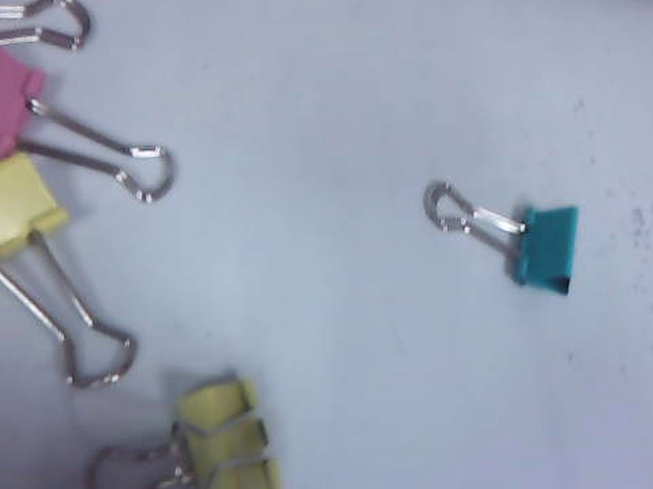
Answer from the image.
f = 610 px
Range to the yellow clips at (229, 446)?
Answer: 127 mm from the camera.
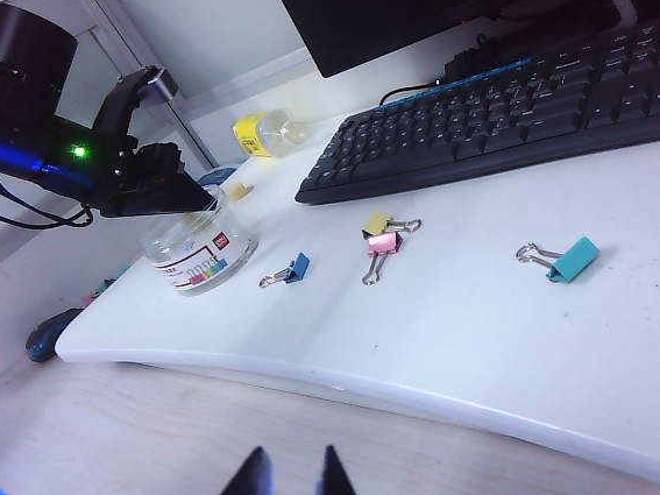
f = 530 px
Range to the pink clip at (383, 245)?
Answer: 400 mm from the camera.
